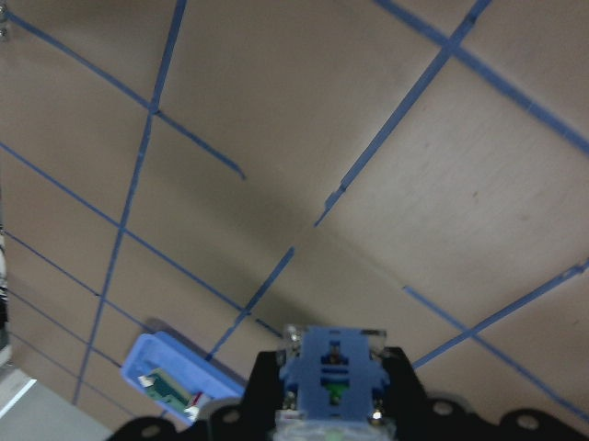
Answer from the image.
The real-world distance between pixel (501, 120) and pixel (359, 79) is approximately 132 millimetres.
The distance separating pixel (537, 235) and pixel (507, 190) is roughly 61 millimetres.
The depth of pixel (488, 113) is 377 millimetres.
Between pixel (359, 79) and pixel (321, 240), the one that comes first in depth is pixel (359, 79).
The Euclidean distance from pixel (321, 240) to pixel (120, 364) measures 725 millimetres.
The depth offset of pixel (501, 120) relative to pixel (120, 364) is -635 millimetres.
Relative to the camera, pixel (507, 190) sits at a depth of 412 millimetres.
